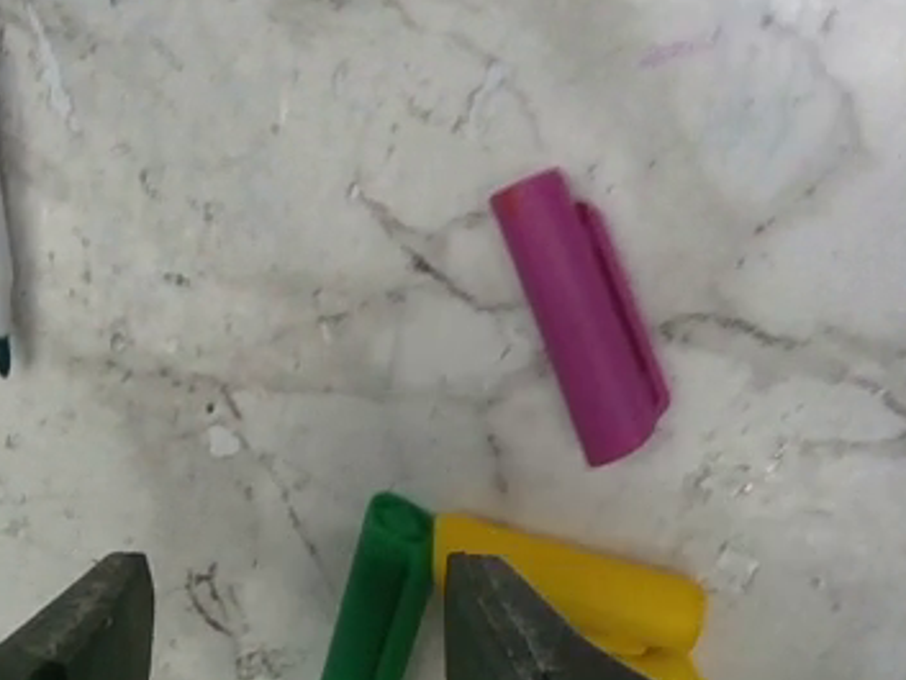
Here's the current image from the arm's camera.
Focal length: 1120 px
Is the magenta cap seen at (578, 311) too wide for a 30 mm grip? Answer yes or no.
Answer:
No.
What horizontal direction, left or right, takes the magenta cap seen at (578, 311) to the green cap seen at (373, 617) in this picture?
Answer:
Left.
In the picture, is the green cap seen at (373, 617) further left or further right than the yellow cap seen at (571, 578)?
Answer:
Left.
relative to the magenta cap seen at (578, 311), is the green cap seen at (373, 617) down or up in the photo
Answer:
Down.
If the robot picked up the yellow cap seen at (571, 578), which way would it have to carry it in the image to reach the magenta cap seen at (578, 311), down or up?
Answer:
Up.
